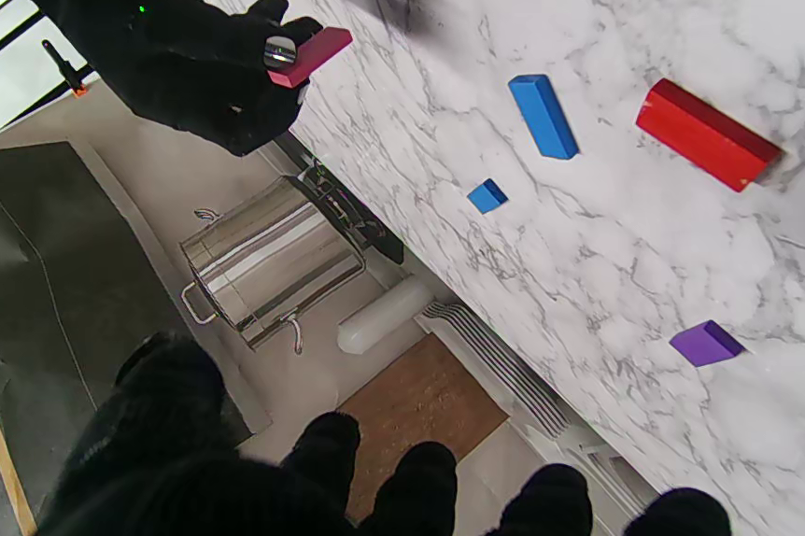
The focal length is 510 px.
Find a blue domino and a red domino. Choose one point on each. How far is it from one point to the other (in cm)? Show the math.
Blue domino: at (530, 88), depth ~ 23.0 cm
Red domino: at (680, 120), depth ~ 17.1 cm
Difference in the image plane ~ 4.4 cm
Depth difference = 23.0 - 17.1 = 5.9 cm
Total distance = sqrt(difference in the image plane**2 + depth difference**2) = sqrt(4.4**2 + 5.9**2) = 7.4 cm
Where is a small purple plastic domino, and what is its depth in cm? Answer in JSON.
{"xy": [705, 345], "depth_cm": 26.0}
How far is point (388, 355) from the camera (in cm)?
76.2
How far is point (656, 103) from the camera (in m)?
0.174
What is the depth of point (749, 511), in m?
0.395
